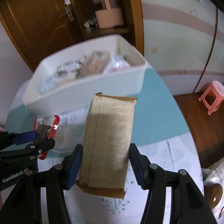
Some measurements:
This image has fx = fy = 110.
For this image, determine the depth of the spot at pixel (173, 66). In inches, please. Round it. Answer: about 27 in
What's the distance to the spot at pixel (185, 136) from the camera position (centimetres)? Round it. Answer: about 18 cm
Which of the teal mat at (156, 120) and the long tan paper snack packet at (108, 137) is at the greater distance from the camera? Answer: the teal mat
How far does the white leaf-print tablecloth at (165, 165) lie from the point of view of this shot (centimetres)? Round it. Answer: about 16 cm
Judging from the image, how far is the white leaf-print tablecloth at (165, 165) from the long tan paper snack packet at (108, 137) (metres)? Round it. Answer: about 0.14 m
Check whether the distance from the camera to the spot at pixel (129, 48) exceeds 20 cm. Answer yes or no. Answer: yes
